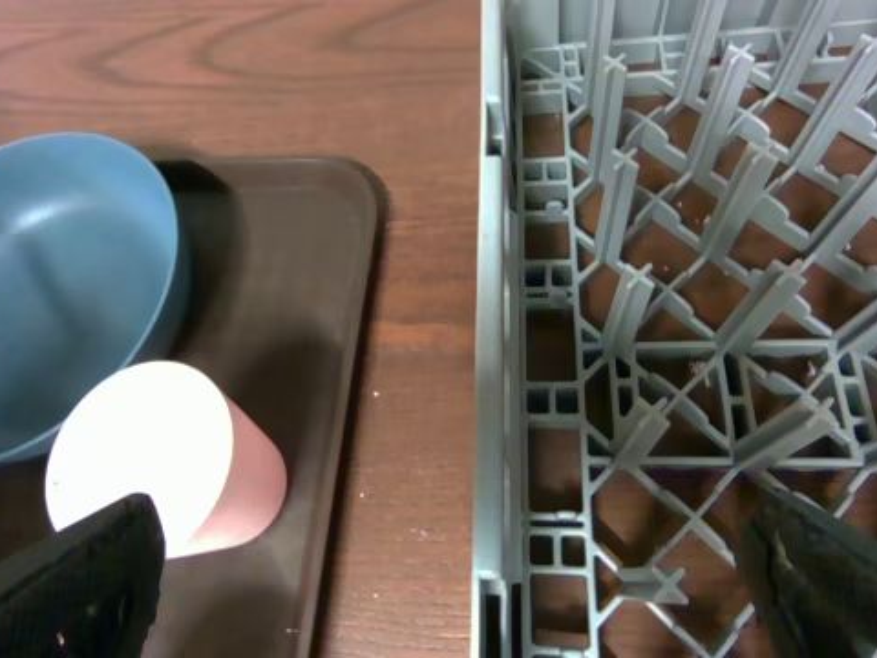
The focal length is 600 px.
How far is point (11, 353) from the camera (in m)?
0.353
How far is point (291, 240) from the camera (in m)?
0.359
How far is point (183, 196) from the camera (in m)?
0.386
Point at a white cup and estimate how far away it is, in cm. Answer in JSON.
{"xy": [158, 439], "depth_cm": 22.6}
